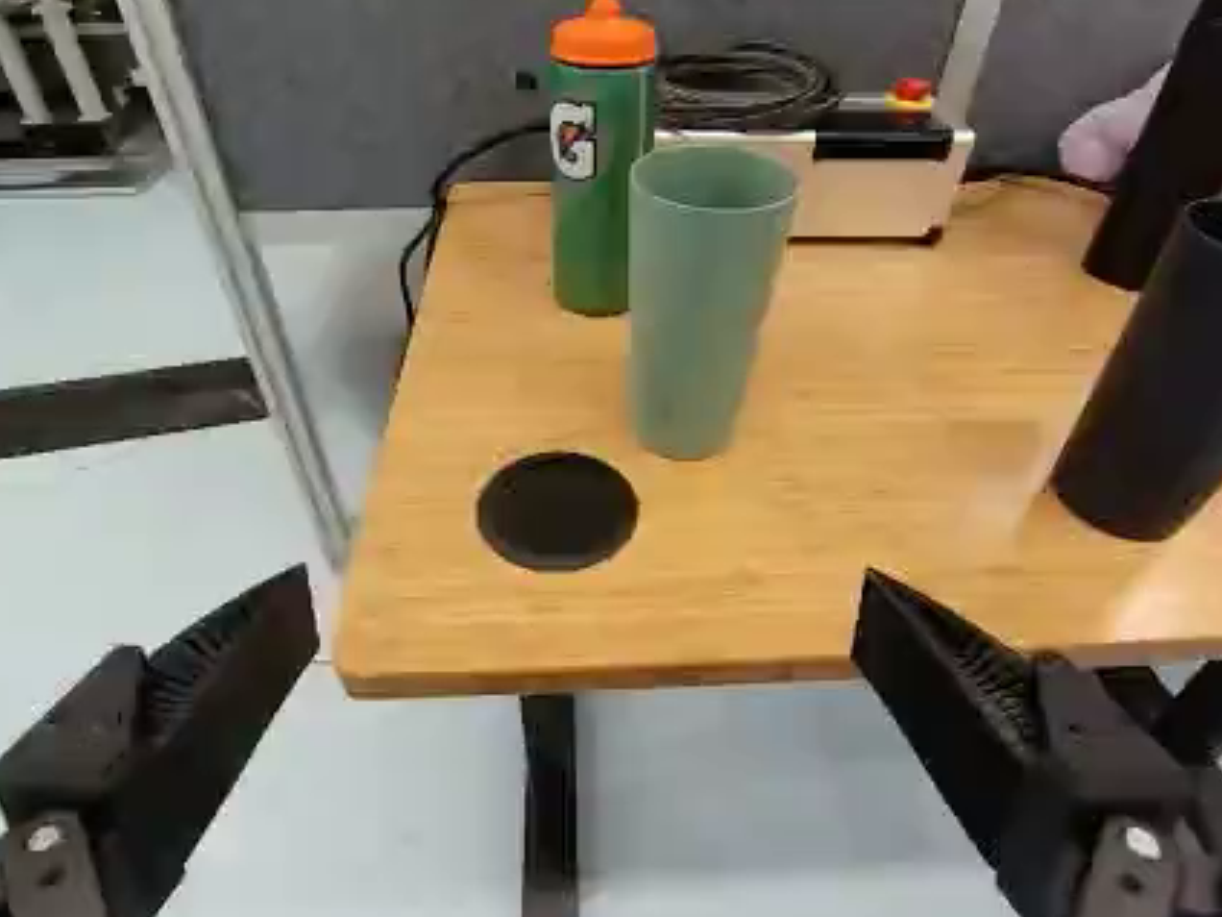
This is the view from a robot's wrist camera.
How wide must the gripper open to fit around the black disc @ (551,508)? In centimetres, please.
9.1 cm
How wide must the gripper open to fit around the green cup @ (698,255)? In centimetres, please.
7.0 cm
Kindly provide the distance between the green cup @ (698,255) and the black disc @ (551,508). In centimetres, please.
It comes to 16.6 cm.
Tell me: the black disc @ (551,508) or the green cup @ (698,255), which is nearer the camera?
It looks like the green cup is nearer.
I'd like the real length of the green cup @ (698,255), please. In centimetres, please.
Maybe 17.9 cm.
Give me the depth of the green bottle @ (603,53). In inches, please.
17.5 in, roughly.
